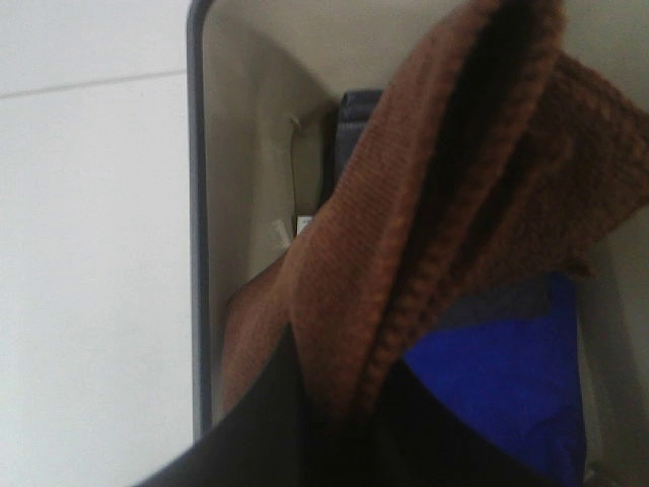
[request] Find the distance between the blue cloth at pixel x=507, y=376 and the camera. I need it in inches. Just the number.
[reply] 13.9
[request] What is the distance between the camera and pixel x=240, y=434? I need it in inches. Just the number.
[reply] 2.9
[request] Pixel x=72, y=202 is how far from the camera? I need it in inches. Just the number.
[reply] 18.7
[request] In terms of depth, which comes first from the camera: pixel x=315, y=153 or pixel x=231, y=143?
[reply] pixel x=231, y=143
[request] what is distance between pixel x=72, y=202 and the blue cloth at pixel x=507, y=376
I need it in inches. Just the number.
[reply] 15.8
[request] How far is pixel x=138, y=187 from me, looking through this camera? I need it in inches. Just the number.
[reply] 18.6
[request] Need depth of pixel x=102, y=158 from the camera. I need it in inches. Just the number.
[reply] 19.0
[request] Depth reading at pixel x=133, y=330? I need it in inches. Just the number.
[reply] 17.5
